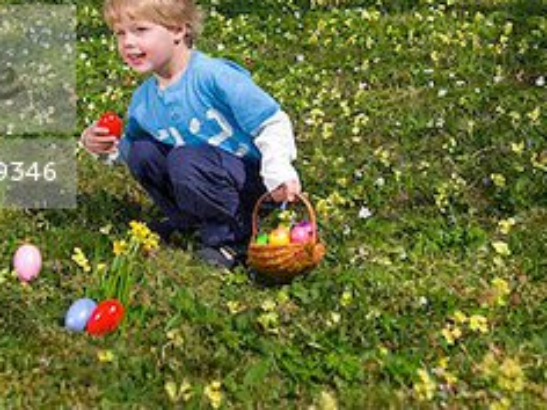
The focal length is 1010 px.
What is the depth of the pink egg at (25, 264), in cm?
596.9
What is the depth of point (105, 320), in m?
5.434
